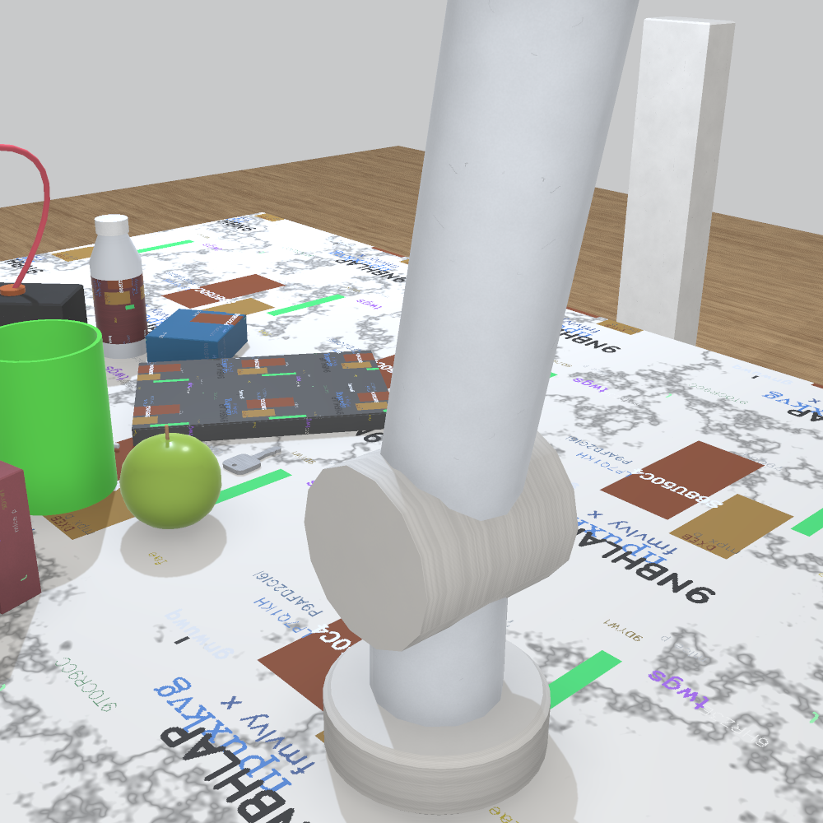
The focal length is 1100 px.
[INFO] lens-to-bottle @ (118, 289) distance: 1.019 metres
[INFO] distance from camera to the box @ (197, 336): 1.019 metres
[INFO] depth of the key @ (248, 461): 0.841 metres
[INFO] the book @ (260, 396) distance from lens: 0.929 metres
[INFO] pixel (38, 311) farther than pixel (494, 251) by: 0.641 metres
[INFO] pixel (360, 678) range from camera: 0.550 metres
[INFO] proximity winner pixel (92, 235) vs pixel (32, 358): Pixel (32, 358)
